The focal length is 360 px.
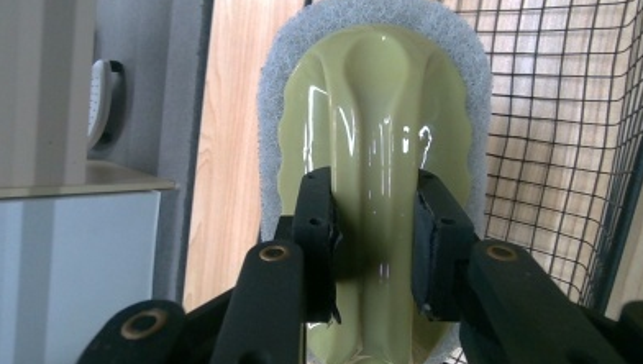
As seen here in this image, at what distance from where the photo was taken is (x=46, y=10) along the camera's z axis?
1037 mm

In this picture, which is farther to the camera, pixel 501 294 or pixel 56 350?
pixel 56 350

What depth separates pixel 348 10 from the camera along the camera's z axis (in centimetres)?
10.9

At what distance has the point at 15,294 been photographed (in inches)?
42.72

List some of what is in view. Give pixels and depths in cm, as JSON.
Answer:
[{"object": "scrub brush", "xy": [369, 136], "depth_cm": 8.7}]

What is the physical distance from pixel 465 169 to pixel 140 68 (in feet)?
5.83

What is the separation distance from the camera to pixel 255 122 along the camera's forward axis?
34.6 cm

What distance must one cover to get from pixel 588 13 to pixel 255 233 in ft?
1.00

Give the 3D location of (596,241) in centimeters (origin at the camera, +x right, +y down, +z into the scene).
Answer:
(15.6, 3.4, 19.7)

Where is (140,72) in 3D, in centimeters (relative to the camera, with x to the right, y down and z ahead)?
(-80.4, -48.6, 159.1)

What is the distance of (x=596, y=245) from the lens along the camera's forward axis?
0.20 meters

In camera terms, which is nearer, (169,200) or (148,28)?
(169,200)

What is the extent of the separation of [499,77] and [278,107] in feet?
0.55

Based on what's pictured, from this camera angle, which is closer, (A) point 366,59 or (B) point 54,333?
(A) point 366,59

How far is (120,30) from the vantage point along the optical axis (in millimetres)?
1676

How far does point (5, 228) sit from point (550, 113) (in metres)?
1.34

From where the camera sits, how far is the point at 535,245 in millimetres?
214

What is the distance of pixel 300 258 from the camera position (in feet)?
0.23
